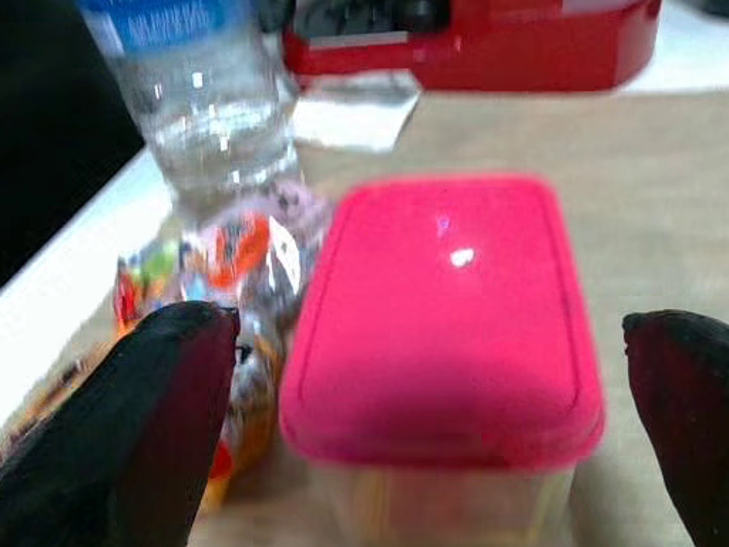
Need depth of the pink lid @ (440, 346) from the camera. The depth of the pink lid @ (440, 346) is 4.9 in.
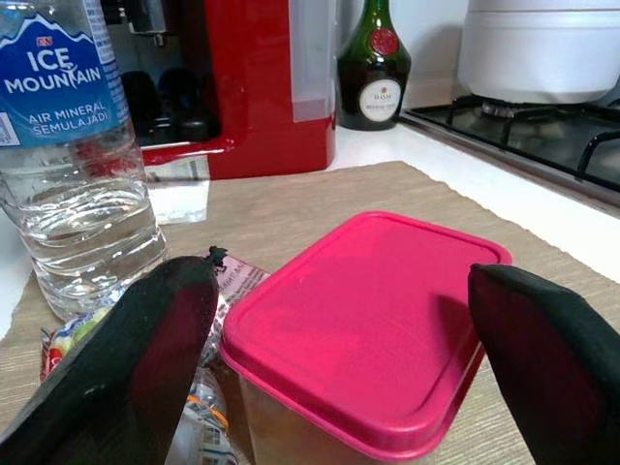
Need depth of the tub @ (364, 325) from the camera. The depth of the tub @ (364, 325) is 4.1 in.
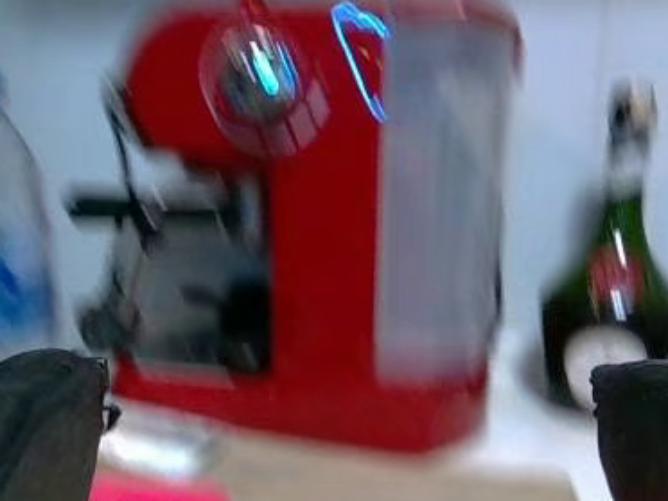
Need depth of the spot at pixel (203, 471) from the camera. The depth of the spot at pixel (203, 471) is 16.0 in.
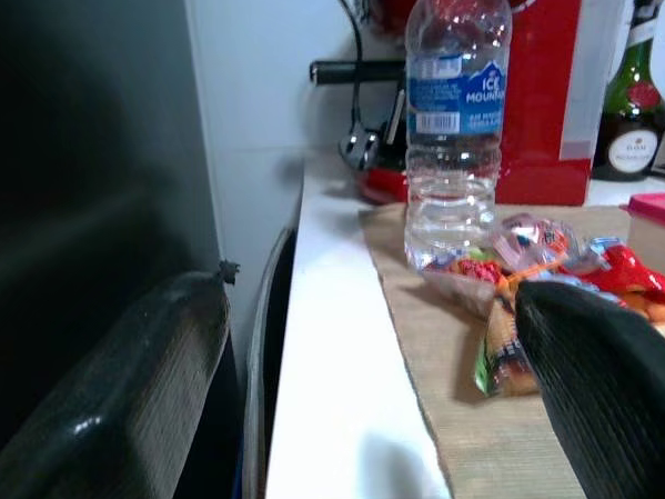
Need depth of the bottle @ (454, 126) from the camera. The depth of the bottle @ (454, 126) is 10.9 in.
